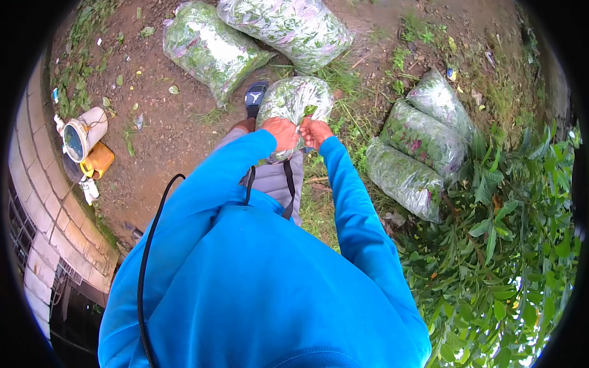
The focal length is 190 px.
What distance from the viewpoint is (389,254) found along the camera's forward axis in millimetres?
292

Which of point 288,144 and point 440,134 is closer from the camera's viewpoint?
point 288,144

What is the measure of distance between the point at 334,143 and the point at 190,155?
106.3cm

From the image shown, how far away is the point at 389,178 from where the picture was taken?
106.2cm

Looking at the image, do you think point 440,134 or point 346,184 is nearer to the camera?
point 346,184

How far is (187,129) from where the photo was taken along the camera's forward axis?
3.442 ft

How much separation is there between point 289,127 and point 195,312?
0.453 m

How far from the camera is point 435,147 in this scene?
0.837 metres

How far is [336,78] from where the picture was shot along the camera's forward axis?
0.914m

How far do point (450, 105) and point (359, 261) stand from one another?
1.148 m

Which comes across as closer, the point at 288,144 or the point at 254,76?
the point at 288,144

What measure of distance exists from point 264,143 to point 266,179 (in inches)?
6.15

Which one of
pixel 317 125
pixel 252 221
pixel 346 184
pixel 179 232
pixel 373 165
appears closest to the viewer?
pixel 179 232

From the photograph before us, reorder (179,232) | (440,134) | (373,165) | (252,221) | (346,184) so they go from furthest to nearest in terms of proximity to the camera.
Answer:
(373,165) → (440,134) → (346,184) → (252,221) → (179,232)

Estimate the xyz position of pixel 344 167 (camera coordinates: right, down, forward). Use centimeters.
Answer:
(11.7, -3.9, 43.4)

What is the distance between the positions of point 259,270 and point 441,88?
50.11 inches

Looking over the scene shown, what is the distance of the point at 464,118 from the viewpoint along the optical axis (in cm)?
83.6

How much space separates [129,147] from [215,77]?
97.8 centimetres

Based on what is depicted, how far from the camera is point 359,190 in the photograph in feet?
1.324

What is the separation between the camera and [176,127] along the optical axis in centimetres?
100.3

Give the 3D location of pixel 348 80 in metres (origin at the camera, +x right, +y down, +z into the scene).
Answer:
(0.301, -0.595, 0.931)

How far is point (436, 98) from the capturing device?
0.803m

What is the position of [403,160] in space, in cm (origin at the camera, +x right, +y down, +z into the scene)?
(65.6, -15.2, 100.9)
